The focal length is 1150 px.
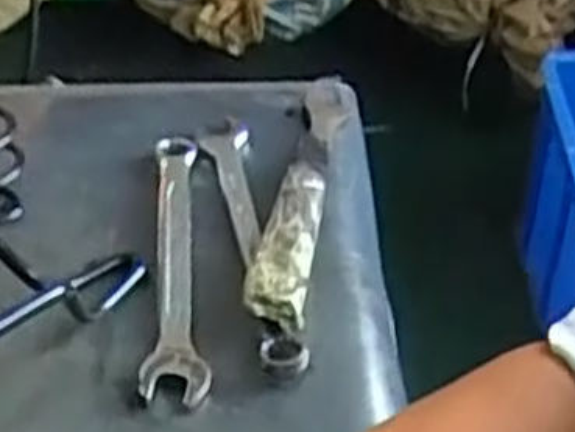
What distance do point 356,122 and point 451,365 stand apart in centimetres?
123.0

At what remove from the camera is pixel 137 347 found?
477 millimetres

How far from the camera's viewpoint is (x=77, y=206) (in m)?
0.543

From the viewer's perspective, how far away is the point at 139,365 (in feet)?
1.530

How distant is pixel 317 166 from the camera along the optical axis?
541 mm

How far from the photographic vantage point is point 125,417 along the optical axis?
0.450 metres

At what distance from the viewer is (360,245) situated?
20.83 inches

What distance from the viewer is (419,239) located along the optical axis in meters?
1.665

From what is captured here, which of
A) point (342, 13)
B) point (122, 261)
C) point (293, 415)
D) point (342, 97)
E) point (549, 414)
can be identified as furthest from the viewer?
point (342, 13)

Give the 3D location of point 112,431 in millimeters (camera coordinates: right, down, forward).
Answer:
(-66, 82, 445)

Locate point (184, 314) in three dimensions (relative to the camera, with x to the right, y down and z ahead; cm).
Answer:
(-4.2, 4.1, 48.1)

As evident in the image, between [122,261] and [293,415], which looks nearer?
[293,415]

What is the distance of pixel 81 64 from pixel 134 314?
1433 millimetres

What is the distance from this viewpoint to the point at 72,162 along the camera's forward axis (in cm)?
57.0

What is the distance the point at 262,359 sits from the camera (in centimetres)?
46.3

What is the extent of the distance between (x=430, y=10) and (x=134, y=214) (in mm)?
1219

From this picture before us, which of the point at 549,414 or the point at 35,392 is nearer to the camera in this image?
the point at 549,414

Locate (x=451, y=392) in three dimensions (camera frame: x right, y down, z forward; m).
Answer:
(0.056, 0.060, 0.389)

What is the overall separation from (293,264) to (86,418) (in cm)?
10.4

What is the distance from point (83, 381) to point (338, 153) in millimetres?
177

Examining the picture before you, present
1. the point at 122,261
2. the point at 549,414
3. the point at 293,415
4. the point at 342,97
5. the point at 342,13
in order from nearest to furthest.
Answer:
the point at 549,414
the point at 293,415
the point at 122,261
the point at 342,97
the point at 342,13

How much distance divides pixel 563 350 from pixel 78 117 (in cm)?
30.8
